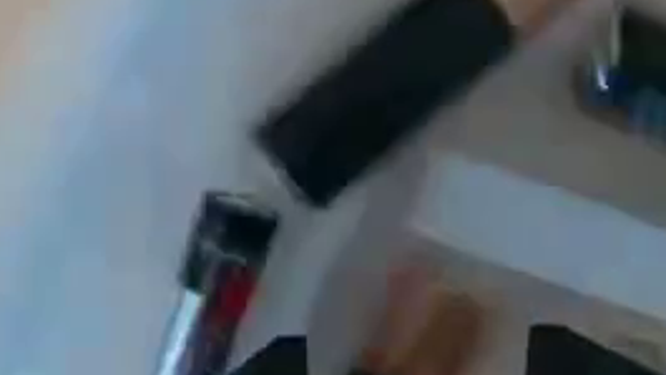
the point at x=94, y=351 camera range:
0.115m
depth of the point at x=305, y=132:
0.104m
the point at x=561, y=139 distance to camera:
0.111m
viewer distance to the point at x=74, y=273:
0.113m
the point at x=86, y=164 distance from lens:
0.111m
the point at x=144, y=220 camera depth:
0.112m
